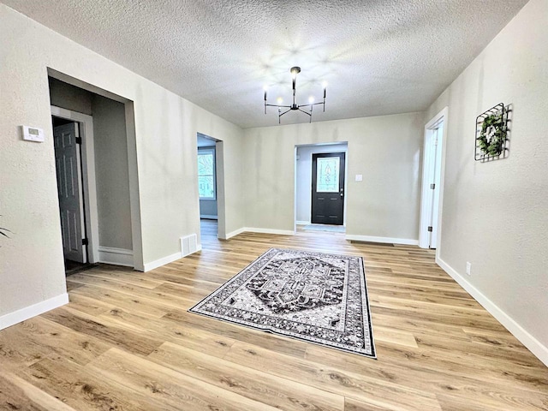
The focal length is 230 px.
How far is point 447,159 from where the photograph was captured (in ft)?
10.0

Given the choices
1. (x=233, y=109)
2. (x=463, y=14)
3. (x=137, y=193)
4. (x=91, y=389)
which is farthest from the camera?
(x=233, y=109)

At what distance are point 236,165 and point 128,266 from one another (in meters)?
2.90

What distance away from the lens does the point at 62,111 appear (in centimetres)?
285

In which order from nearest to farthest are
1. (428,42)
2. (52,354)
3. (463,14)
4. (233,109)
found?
(52,354) < (463,14) < (428,42) < (233,109)

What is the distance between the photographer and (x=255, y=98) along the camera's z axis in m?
3.53

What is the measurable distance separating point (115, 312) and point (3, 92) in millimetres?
1960

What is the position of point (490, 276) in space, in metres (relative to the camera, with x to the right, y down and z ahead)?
(1.94, 0.64, 2.05)

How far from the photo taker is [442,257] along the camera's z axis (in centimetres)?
312

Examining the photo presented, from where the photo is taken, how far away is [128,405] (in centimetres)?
115

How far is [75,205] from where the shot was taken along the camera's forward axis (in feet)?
10.7

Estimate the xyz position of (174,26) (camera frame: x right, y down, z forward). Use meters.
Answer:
(-0.85, -1.53, 1.95)

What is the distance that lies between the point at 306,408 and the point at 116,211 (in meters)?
3.29

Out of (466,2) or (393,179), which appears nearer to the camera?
(466,2)

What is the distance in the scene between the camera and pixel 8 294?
1.81 m

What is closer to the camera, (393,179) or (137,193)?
(137,193)

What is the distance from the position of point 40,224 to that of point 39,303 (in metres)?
0.69

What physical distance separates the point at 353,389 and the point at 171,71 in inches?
134

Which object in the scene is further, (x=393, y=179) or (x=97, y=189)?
(x=393, y=179)

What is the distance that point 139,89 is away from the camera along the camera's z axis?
2838 millimetres

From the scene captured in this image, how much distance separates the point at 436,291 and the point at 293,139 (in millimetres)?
3743

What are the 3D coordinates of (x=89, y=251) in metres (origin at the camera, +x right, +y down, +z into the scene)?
(-2.69, 0.67, 3.32)

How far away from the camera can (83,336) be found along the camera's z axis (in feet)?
5.54
